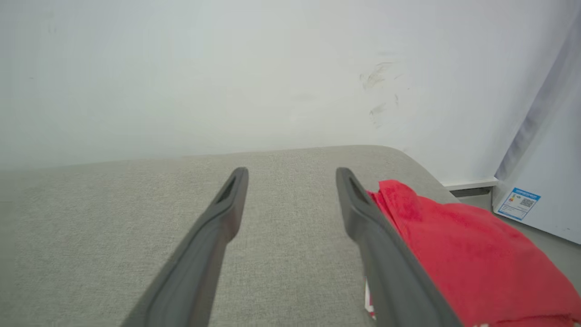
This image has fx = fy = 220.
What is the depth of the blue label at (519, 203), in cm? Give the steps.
Physical size: about 10.7 cm
Edge pixels: (508, 217), (528, 192)
Apparent size = sqrt((528 - 508)^2 + (217 - 192)^2) = 32 px
Depth = focal length * physical size / apparent size = 220 * 10.7 / 32 = 73.6 cm
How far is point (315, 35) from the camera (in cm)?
51.0
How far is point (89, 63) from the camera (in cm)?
49.2
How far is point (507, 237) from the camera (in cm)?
22.3
